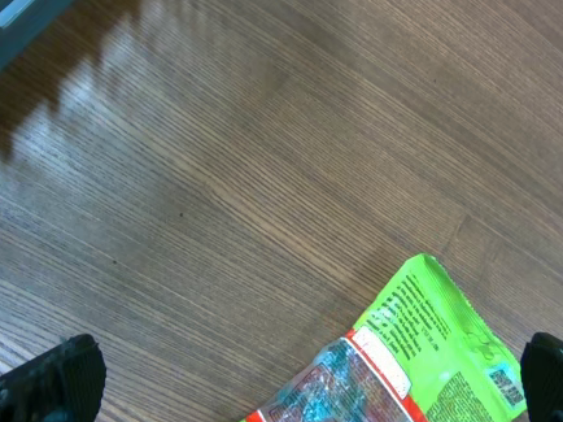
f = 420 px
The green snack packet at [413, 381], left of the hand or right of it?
Right.

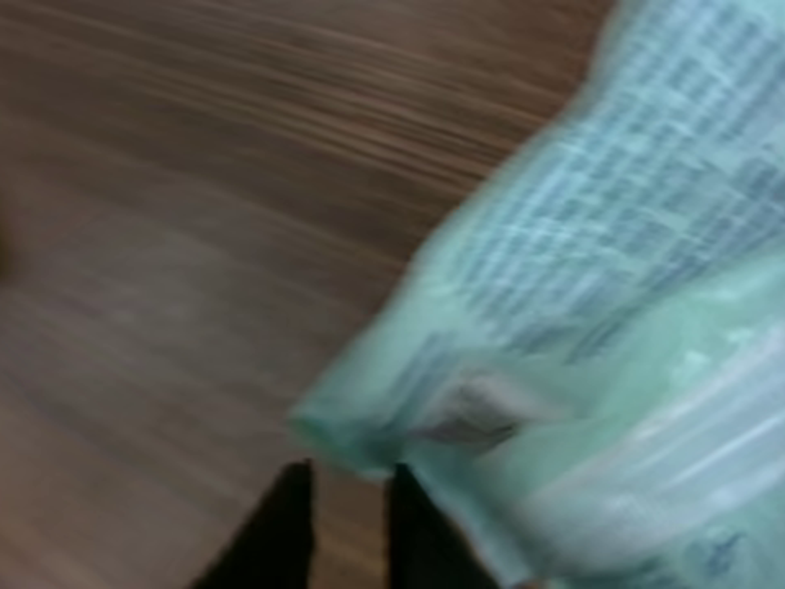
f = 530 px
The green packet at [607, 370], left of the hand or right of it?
Right.

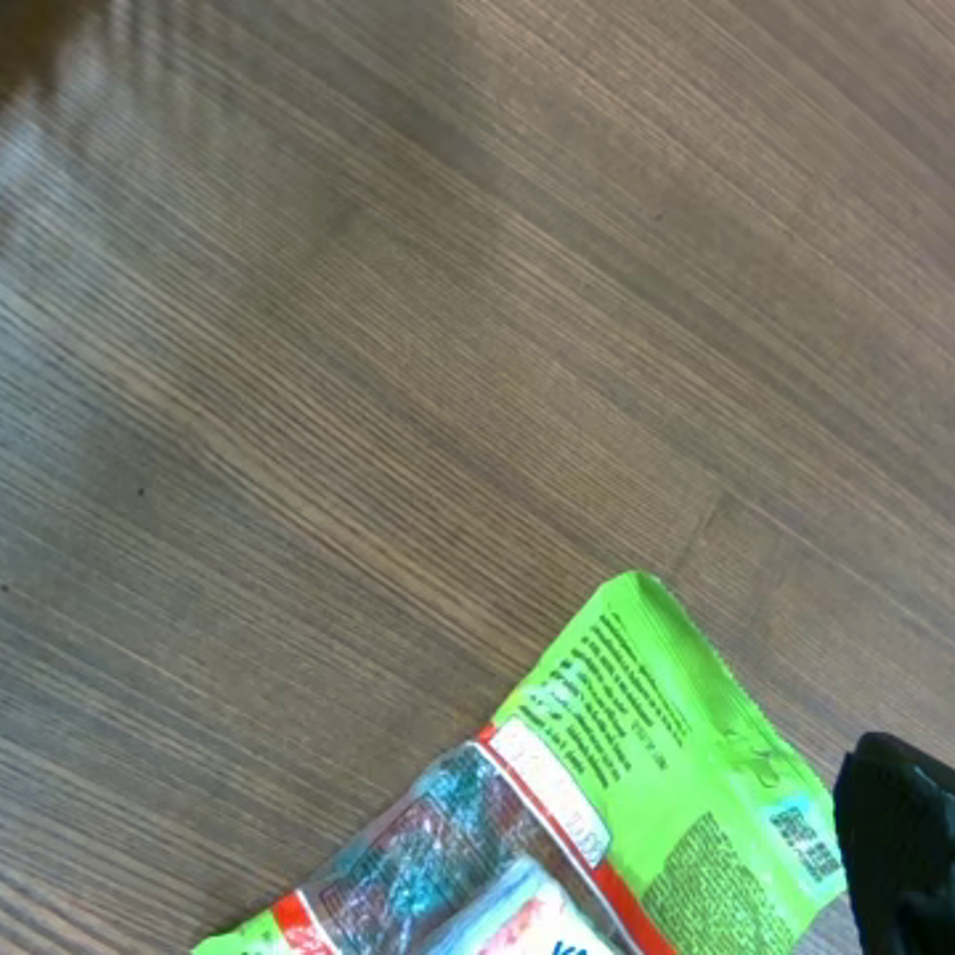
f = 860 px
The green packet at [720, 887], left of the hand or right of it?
Right.

